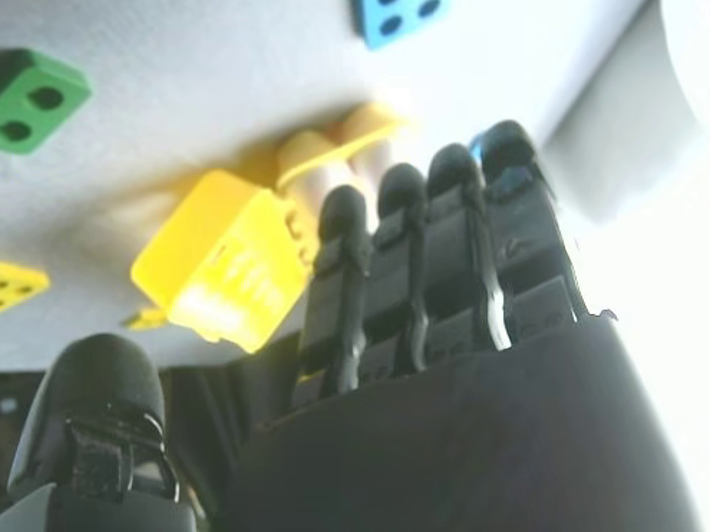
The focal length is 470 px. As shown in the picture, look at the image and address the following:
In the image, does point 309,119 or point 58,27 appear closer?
point 58,27

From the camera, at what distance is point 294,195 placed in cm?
28.3

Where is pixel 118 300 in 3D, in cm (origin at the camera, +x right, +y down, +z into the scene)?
(-18.1, 2.7, 36.8)

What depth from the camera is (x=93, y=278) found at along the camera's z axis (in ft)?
1.056

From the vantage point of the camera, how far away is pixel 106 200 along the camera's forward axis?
0.835 feet

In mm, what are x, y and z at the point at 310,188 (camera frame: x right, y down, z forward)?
(-25, -44, 276)

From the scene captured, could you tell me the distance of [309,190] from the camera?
27.6cm

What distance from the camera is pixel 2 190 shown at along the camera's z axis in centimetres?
21.3

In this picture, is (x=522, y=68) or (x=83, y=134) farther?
(x=522, y=68)

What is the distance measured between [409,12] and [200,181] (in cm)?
14.0

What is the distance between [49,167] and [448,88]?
235 mm

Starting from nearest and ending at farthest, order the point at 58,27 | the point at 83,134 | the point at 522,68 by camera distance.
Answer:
the point at 58,27 < the point at 83,134 < the point at 522,68

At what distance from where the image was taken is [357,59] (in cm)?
25.1

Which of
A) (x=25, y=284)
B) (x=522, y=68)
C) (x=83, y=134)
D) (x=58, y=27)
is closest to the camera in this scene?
(x=58, y=27)

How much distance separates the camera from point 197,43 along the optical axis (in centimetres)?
19.5

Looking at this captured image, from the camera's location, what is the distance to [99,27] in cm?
16.9

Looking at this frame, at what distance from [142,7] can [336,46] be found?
92mm

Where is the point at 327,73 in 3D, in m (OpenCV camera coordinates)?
(-0.014, -0.097, 0.249)

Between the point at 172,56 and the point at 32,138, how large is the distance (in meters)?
0.061

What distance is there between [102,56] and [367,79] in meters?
0.138

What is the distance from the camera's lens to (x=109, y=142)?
219 millimetres

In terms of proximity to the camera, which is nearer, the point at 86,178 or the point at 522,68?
the point at 86,178
